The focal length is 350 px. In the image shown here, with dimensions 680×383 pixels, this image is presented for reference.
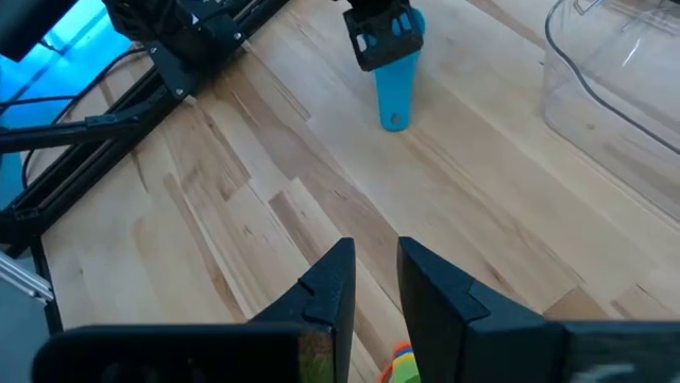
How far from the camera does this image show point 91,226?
18.75 inches

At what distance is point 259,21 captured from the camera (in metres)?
0.474

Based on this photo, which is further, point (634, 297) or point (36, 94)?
point (36, 94)

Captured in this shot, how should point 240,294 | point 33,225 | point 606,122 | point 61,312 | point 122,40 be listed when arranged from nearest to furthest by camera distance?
point 606,122
point 240,294
point 61,312
point 33,225
point 122,40

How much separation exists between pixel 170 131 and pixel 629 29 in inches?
21.02

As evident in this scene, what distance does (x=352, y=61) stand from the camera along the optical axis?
15.98 inches

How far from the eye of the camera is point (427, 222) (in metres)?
0.321

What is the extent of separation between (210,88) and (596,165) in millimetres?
457

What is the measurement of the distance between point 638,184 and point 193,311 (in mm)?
439

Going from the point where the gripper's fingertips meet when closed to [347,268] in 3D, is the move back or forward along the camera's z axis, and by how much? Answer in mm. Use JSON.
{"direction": "back", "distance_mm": 28}

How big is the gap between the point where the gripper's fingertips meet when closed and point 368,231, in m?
0.230

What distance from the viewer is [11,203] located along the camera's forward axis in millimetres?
495

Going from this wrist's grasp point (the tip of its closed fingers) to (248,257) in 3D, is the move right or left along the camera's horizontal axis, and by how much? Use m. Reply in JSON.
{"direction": "left", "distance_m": 0.118}

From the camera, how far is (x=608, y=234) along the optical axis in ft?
0.886

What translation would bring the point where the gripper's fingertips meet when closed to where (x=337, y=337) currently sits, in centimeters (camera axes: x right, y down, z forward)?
(-1.2, 0.7, -4.9)

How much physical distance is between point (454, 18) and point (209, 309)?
16.36 inches

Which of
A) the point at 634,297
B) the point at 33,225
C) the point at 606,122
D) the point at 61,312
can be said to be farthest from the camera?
the point at 33,225

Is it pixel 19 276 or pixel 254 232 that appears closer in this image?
pixel 254 232

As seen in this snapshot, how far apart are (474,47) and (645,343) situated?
37.8 centimetres

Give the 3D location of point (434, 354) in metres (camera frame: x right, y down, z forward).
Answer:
(0.019, 0.035, 0.074)

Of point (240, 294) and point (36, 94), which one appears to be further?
point (36, 94)

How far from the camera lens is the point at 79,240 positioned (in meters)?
0.477

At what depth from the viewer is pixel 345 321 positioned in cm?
7.3

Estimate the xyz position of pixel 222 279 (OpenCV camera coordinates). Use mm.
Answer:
(-137, 95, 379)

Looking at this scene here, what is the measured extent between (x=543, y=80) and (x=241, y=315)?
0.379 meters

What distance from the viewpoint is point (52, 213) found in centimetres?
49.7

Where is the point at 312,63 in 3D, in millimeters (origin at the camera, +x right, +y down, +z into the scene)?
(-41, -160, 425)
